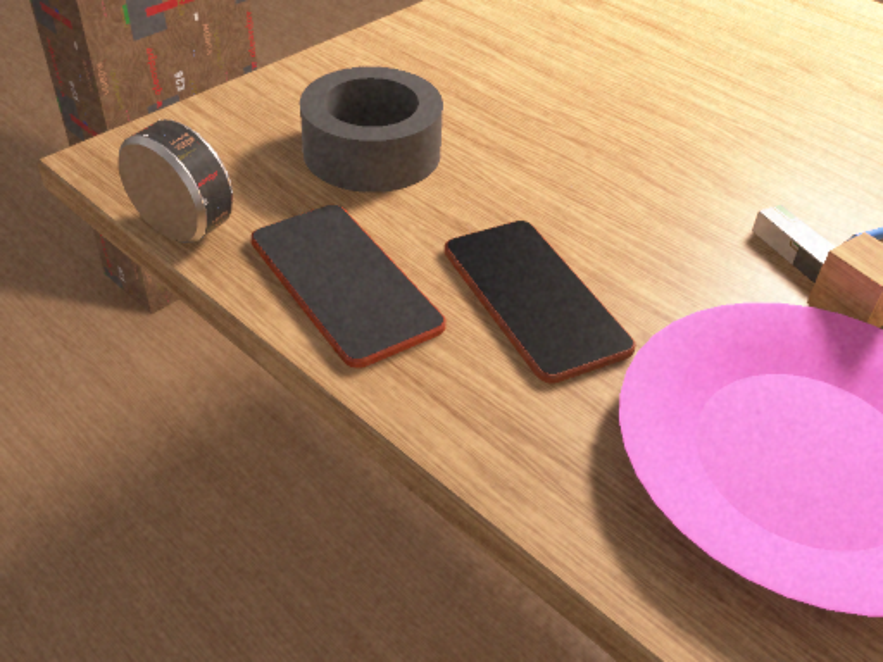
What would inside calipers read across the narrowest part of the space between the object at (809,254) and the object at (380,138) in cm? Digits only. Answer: 25.6
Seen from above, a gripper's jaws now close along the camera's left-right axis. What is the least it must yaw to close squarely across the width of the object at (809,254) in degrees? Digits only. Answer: 29
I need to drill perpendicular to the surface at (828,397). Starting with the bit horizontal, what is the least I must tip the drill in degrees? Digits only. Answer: 90
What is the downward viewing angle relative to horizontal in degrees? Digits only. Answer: 44
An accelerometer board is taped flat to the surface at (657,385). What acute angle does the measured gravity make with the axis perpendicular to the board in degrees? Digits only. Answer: 23
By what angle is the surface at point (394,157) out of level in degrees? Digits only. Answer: 90
